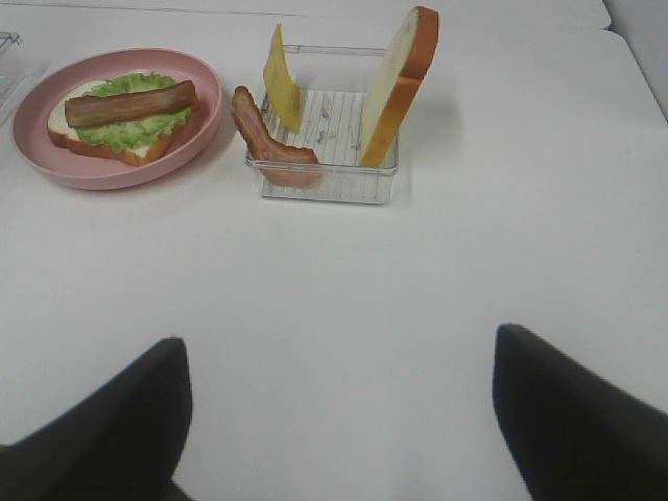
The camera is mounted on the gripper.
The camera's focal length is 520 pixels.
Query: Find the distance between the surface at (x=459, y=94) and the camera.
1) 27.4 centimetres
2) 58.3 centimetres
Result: 2
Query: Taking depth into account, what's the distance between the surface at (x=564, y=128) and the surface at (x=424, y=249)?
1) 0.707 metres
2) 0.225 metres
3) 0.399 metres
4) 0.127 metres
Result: 2
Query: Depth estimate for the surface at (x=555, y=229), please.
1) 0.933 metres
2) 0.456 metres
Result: 2
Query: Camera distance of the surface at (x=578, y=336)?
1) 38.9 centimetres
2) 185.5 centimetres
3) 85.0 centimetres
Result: 1
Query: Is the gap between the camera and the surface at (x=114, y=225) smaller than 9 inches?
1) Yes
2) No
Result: 2
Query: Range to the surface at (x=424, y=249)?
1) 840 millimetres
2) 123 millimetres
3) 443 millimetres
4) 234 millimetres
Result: 3
